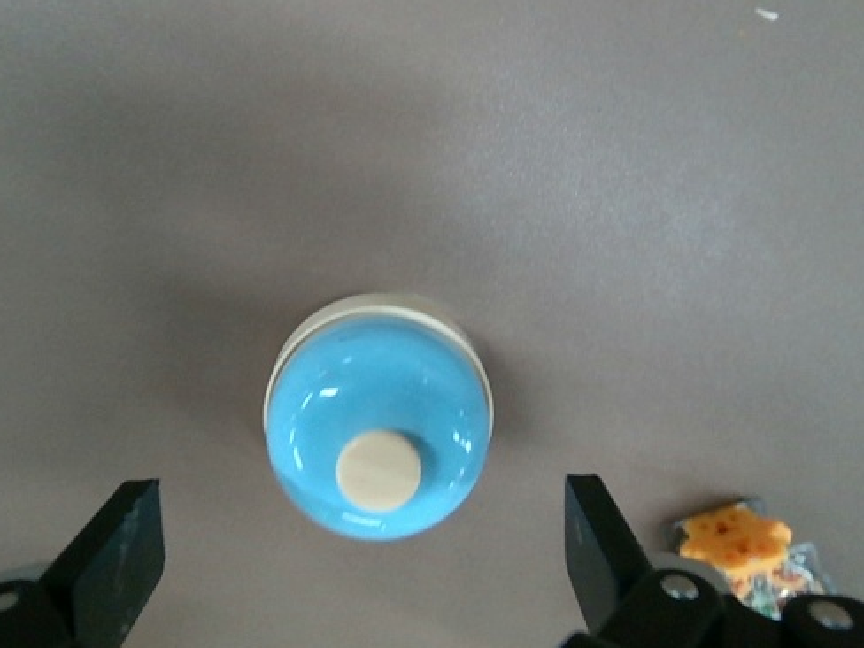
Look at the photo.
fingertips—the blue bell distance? approximately 1.8 cm
